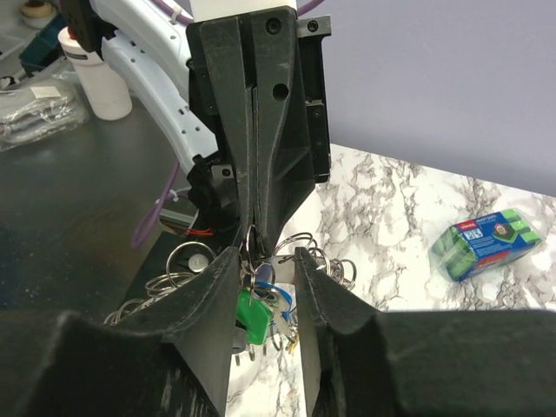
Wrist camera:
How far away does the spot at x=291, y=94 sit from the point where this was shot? It's 18.3 centimeters away.
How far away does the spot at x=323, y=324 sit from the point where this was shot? It's 6.8 centimeters away.
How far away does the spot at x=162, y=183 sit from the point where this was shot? It's 60.2 centimeters away.
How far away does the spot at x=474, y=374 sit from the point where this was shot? It's 3.0 centimeters away.
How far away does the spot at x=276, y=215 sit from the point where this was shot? It's 16.9 centimeters away.
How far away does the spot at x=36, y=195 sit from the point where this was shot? It's 56.7 centimeters away.
